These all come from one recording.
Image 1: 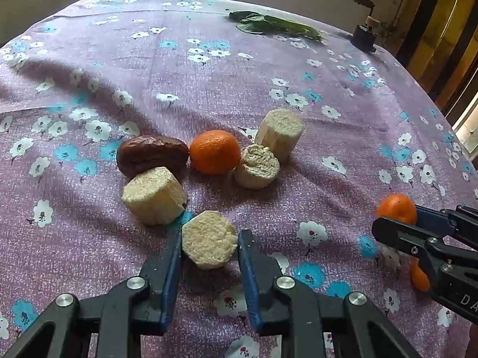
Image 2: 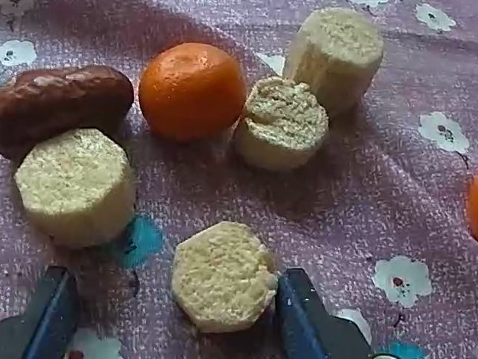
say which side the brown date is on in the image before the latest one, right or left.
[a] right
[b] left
[b] left
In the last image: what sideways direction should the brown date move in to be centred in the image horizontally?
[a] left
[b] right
[b] right
